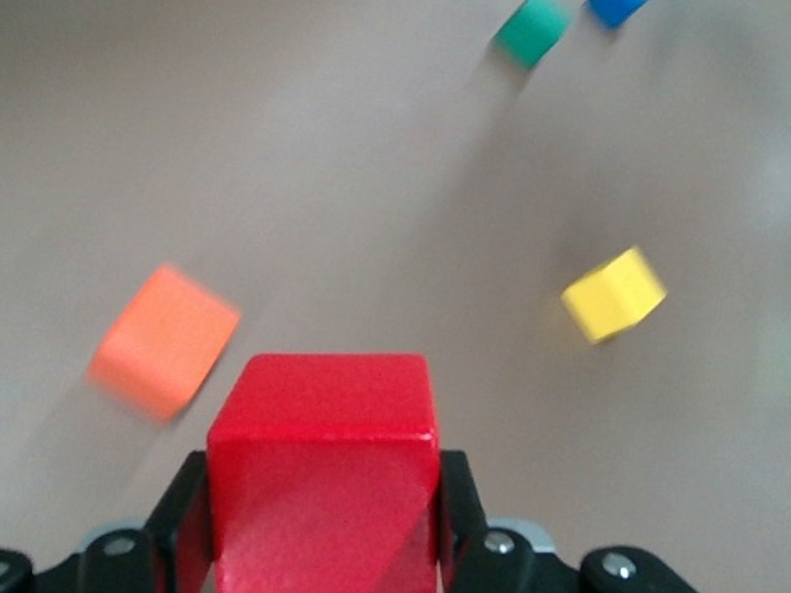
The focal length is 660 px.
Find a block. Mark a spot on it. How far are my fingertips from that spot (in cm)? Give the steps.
Where the fingertips would meet: pixel (325, 484), depth: about 16.4 cm
Block: pixel (321, 511), depth: about 14.0 cm
Forward = object depth - fingertip depth = 14.0 - 16.4 = -2.4 cm
Right of the fingertips: about 0.1 cm
Down from the fingertips: about -0.3 cm
Total distance = sqrt(forward^2 + right^2 + down^2) = sqrt((-2.4)^2 + 0.1^2 + (-0.3)^2) = 2.4 cm
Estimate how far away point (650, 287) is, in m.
0.537
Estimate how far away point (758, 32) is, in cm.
109.1
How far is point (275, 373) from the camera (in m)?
0.174
